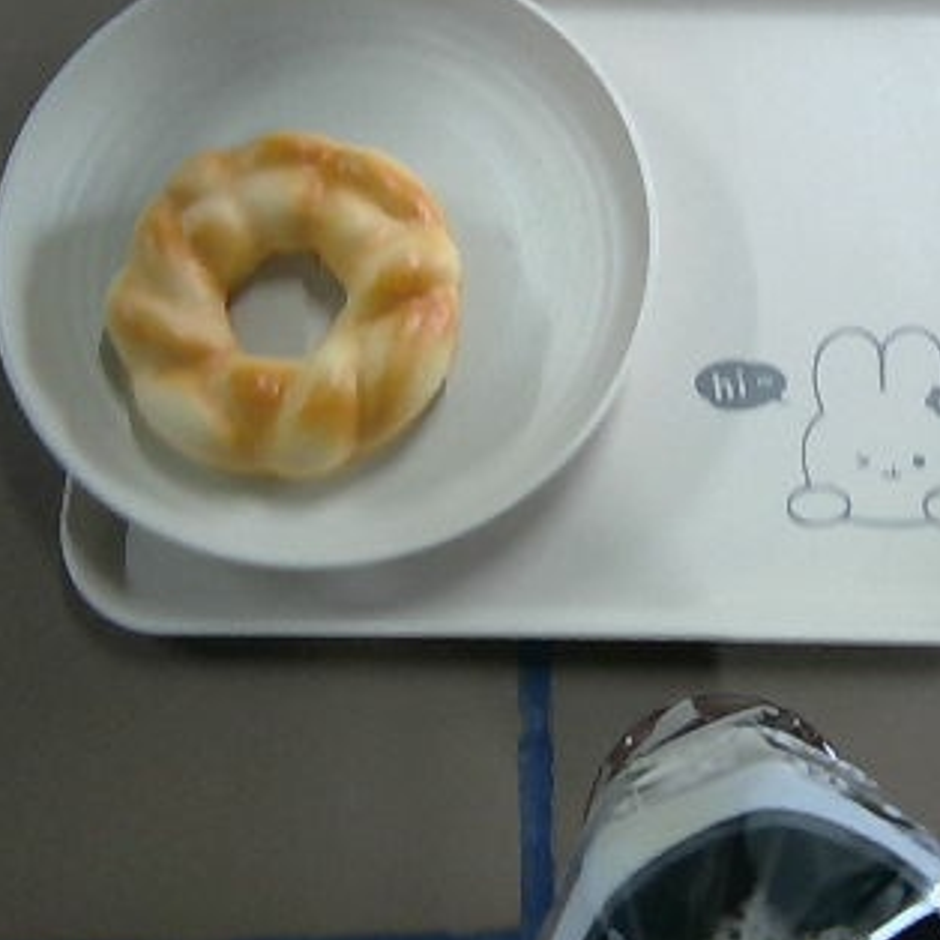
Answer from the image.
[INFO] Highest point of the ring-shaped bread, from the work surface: 4.0cm
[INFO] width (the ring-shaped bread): 10.2cm
